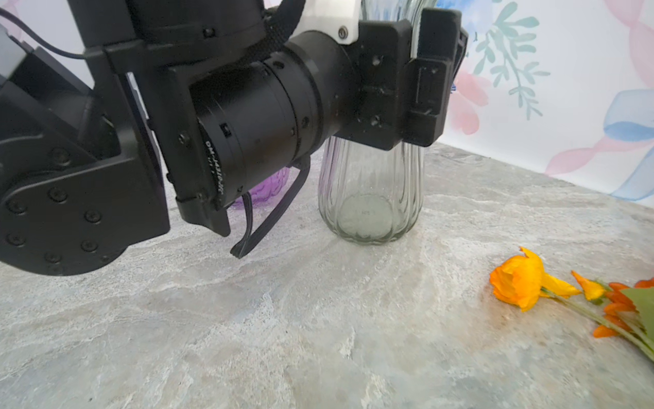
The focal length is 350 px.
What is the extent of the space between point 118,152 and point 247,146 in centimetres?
5.3

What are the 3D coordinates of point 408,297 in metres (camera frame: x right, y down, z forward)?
(0.068, 0.076, 0.296)

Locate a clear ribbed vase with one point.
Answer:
(372, 188)

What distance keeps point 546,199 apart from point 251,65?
0.375m

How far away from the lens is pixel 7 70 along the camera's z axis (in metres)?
0.114

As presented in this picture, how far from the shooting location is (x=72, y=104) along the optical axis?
0.133 metres

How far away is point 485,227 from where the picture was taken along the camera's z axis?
1.216 ft

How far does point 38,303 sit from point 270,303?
8.25 inches

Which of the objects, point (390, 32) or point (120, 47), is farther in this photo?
point (390, 32)

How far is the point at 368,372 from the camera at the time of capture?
24.3cm

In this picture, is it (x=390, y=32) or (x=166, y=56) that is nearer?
(x=166, y=56)

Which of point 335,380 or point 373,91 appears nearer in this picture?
point 373,91

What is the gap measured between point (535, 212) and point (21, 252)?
431 mm

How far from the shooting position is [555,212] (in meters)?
0.389

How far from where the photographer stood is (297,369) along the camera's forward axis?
0.244 meters

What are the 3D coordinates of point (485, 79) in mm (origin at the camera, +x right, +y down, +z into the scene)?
(201, -147, 472)

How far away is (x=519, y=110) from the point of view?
18.20 inches

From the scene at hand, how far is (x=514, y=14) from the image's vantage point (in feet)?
1.403
